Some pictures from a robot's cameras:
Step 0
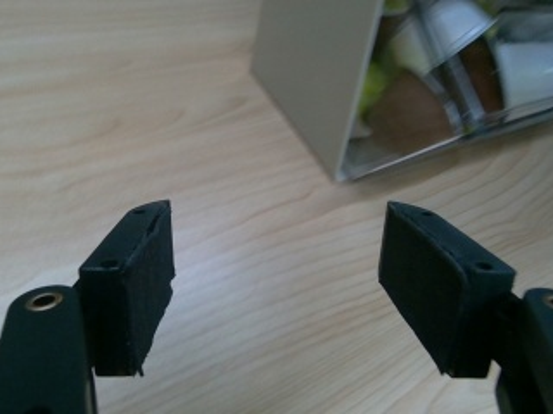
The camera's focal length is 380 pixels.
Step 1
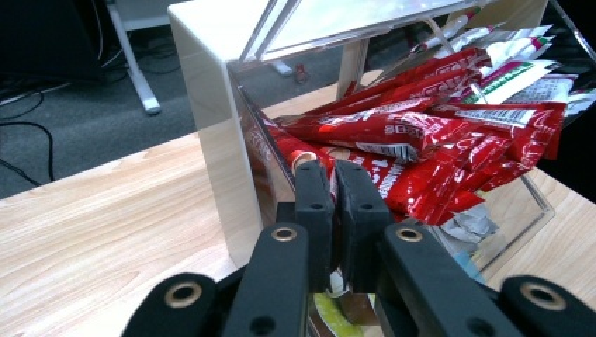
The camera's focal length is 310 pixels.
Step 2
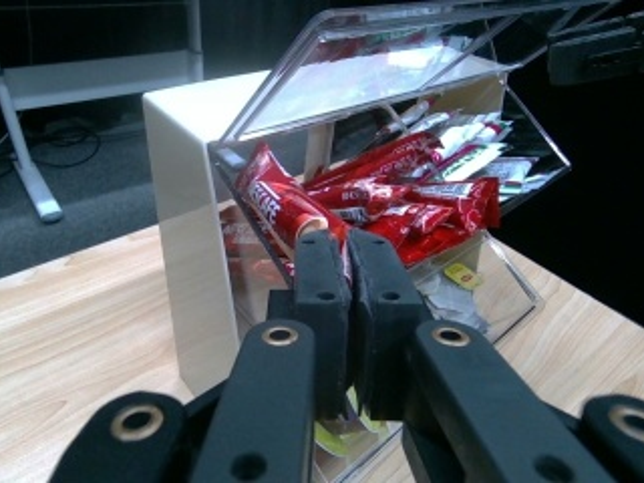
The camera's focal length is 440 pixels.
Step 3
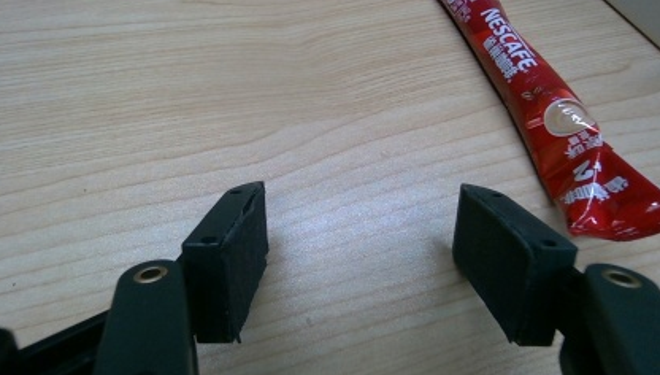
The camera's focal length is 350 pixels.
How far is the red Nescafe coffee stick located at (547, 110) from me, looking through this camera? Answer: Judging by eye, the red Nescafe coffee stick located at (547, 110) is 120 millimeters from the camera.
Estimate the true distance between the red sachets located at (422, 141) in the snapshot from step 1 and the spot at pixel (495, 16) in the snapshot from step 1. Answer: The red sachets located at (422, 141) in the snapshot from step 1 and the spot at pixel (495, 16) in the snapshot from step 1 sit about 202 millimeters from each other.
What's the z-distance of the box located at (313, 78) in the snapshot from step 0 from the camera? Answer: Judging by eye, the box located at (313, 78) in the snapshot from step 0 is 236 millimeters from the camera.
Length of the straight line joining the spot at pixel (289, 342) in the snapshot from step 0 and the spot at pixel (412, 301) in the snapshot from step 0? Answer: Straight-line distance, the spot at pixel (289, 342) in the snapshot from step 0 to the spot at pixel (412, 301) in the snapshot from step 0: 105 millimeters.
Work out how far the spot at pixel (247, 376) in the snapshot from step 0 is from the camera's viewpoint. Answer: The camera depth at the spot at pixel (247, 376) in the snapshot from step 0 is 165 millimeters.
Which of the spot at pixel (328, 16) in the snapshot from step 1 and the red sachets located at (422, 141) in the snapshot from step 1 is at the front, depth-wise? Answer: Of the spot at pixel (328, 16) in the snapshot from step 1 and the red sachets located at (422, 141) in the snapshot from step 1, the camera is closer to the red sachets located at (422, 141) in the snapshot from step 1.
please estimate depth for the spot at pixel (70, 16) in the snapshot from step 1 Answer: The spot at pixel (70, 16) in the snapshot from step 1 appears at a camera distance of 1171 millimeters.
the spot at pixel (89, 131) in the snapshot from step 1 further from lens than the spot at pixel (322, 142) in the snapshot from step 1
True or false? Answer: true
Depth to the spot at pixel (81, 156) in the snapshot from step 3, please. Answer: The distance between the camera and the spot at pixel (81, 156) in the snapshot from step 3 comes out to 126 millimeters.
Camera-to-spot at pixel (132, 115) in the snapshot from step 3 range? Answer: The spot at pixel (132, 115) in the snapshot from step 3 has a depth from the camera of 136 millimeters.
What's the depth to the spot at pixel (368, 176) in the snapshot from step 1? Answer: The spot at pixel (368, 176) in the snapshot from step 1 appears at a camera distance of 95 millimeters.
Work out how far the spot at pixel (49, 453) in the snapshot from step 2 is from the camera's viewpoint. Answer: The range from the camera to the spot at pixel (49, 453) in the snapshot from step 2 is 308 millimeters.
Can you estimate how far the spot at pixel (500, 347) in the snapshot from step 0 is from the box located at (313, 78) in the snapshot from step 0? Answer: The distance separating the box located at (313, 78) in the snapshot from step 0 and the spot at pixel (500, 347) in the snapshot from step 0 is roughly 196 millimeters.
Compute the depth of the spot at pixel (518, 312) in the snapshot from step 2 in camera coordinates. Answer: The spot at pixel (518, 312) in the snapshot from step 2 sits 385 millimeters from the camera.
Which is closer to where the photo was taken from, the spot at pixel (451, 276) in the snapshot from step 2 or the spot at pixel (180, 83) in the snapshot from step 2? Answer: Checking the spot at pixel (451, 276) in the snapshot from step 2 against the spot at pixel (180, 83) in the snapshot from step 2, the one with less depth is the spot at pixel (451, 276) in the snapshot from step 2.
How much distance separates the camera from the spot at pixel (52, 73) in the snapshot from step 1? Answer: Looking through the camera, the spot at pixel (52, 73) in the snapshot from step 1 is about 1389 millimeters away.
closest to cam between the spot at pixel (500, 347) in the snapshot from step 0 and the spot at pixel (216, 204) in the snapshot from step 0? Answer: Between the spot at pixel (216, 204) in the snapshot from step 0 and the spot at pixel (500, 347) in the snapshot from step 0, the nearer to the camera turns out to be the spot at pixel (500, 347) in the snapshot from step 0.
